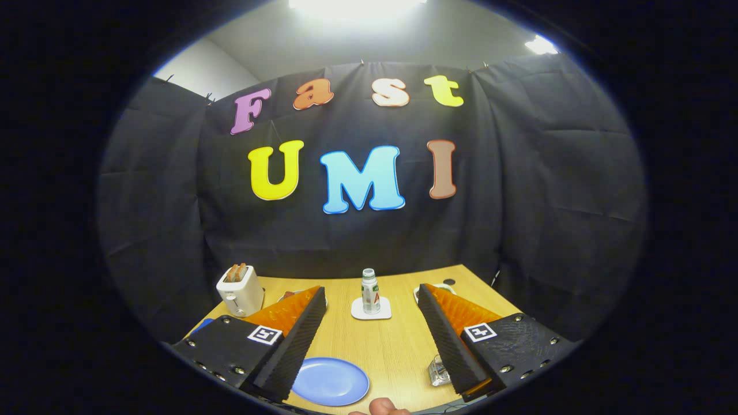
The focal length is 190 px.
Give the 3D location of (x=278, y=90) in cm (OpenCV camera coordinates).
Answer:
(-60.1, -90.1, 82.2)

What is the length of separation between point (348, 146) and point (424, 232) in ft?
1.974

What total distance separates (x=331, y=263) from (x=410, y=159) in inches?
27.17

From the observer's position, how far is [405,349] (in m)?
0.380

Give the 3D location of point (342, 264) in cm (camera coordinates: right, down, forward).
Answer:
(-15.1, 27.2, 87.8)

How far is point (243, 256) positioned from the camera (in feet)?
2.884

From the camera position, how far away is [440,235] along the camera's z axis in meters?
0.877

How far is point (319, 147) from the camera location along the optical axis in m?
0.851

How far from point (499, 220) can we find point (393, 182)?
2.000ft

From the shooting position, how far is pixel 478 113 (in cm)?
83.9

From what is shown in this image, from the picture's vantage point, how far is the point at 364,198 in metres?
0.862

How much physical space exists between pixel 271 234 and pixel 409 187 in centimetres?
73.8

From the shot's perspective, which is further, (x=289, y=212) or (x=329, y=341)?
(x=289, y=212)

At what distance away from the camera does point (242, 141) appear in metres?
0.835

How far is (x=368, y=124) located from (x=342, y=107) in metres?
0.198

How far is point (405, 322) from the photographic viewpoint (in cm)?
50.6

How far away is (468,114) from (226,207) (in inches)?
60.75

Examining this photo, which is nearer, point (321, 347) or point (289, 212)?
point (321, 347)

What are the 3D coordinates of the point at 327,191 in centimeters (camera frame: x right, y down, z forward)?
(-21.3, -12.7, 86.1)

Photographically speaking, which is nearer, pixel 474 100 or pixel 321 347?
pixel 321 347

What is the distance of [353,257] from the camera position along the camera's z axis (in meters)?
0.877
